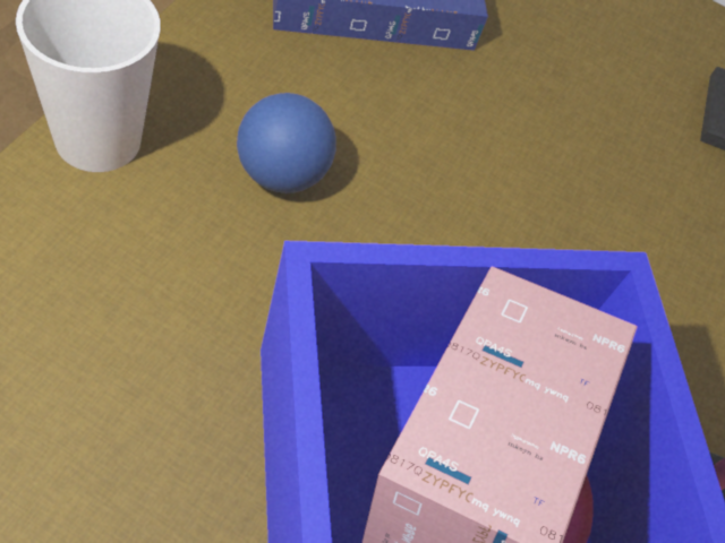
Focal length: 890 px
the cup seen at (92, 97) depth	525 mm.
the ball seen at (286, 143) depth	566 mm.
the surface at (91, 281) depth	552 mm.
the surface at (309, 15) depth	693 mm.
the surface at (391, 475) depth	368 mm.
